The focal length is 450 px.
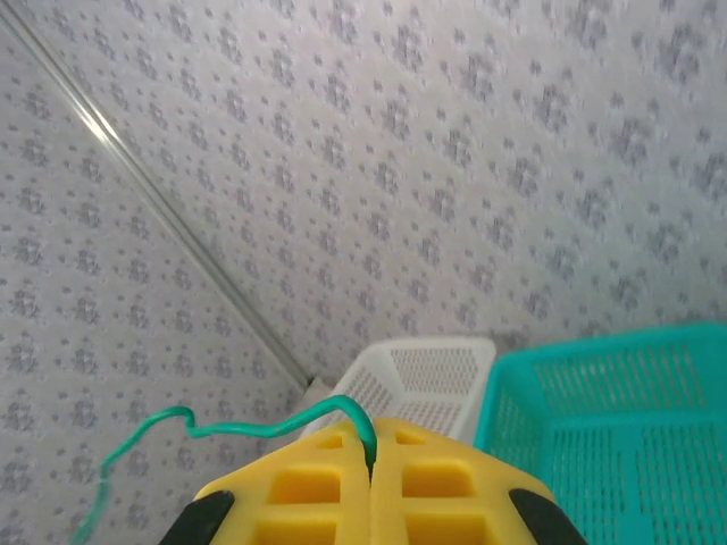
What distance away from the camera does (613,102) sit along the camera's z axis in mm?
442

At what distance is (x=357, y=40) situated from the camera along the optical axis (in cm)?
52.3

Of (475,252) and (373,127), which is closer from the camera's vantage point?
(373,127)

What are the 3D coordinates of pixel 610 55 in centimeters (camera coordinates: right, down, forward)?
(23.5, -20.9, 42.0)

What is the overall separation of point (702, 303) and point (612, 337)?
12.5 cm

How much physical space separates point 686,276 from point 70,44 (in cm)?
99.1

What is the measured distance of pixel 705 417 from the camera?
0.477 m

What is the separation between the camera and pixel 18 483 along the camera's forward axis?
653 millimetres

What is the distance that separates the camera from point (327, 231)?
742 millimetres

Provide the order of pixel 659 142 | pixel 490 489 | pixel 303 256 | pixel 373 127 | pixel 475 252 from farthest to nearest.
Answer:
pixel 303 256 > pixel 475 252 > pixel 373 127 > pixel 659 142 > pixel 490 489

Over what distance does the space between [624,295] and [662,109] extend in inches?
9.36

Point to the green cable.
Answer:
[244,432]

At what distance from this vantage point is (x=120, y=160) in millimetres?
847

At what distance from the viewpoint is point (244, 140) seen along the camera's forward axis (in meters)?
0.702

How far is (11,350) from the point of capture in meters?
0.676

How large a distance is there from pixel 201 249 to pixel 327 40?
0.541 metres

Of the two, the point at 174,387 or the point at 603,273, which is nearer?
the point at 603,273

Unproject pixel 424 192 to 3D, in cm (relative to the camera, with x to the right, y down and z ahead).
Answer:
(8.1, -11.1, 61.0)
